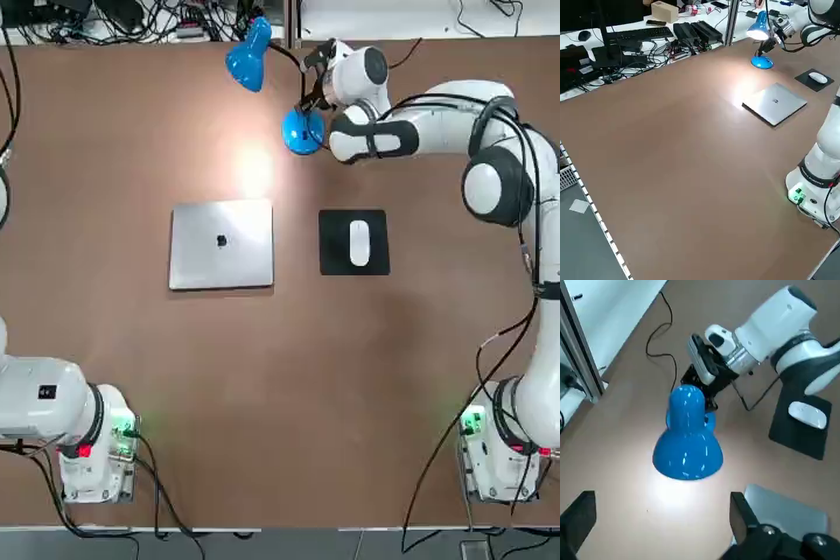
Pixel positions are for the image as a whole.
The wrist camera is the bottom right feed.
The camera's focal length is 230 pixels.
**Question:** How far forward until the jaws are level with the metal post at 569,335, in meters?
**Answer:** The metal post at 569,335 is 0.295 m ahead.

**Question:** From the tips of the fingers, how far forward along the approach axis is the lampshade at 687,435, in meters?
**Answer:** I'd say 0.173 m.

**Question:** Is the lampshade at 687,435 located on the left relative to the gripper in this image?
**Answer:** no

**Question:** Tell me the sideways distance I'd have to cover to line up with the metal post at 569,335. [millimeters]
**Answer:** From here, 198 mm to the left.

